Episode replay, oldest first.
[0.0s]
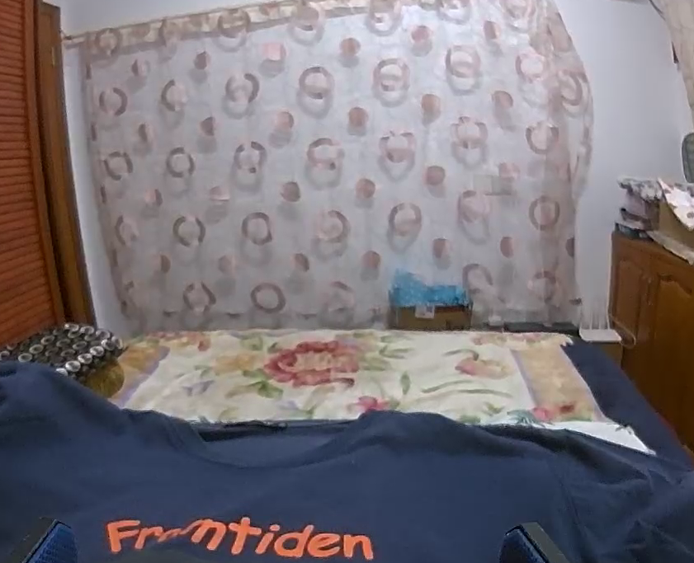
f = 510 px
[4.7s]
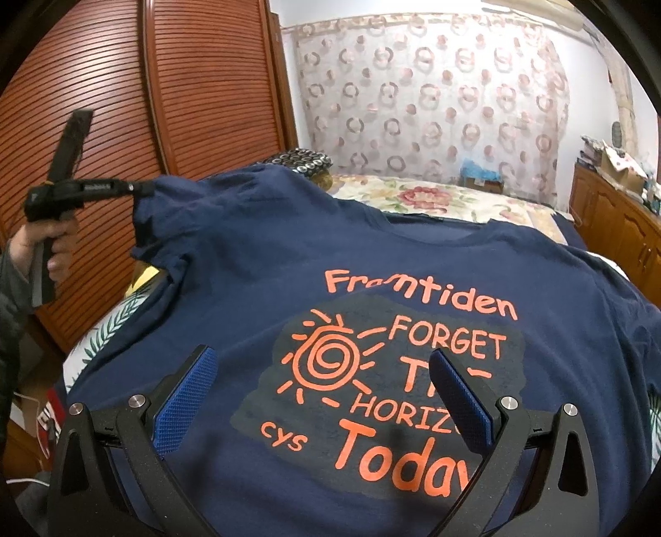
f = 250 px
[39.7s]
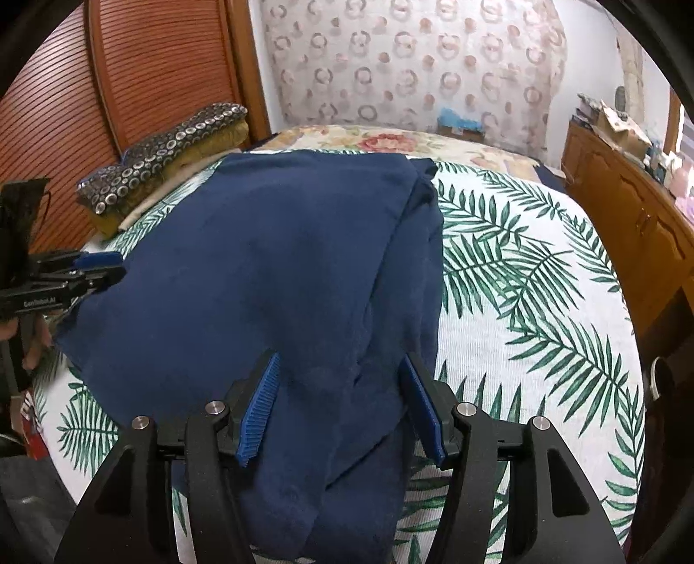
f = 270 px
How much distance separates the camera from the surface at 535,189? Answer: The z-distance from the camera to the surface at 535,189 is 0.25 m.
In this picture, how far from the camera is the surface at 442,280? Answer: From where the picture was taken, the surface at 442,280 is about 0.16 m away.
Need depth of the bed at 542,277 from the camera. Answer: The estimated depth of the bed at 542,277 from the camera is 0.16 m.
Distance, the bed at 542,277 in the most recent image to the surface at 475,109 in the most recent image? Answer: The real-world distance between the bed at 542,277 in the most recent image and the surface at 475,109 in the most recent image is approximately 1.98 m.
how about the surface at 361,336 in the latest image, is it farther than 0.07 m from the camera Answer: Yes
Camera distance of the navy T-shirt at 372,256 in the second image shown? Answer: The navy T-shirt at 372,256 in the second image shown sits 0.28 m from the camera.
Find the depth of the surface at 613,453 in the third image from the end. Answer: By my estimate, the surface at 613,453 in the third image from the end is 0.36 m from the camera.
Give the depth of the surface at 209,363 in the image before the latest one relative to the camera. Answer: The range from the camera to the surface at 209,363 in the image before the latest one is 0.10 m.
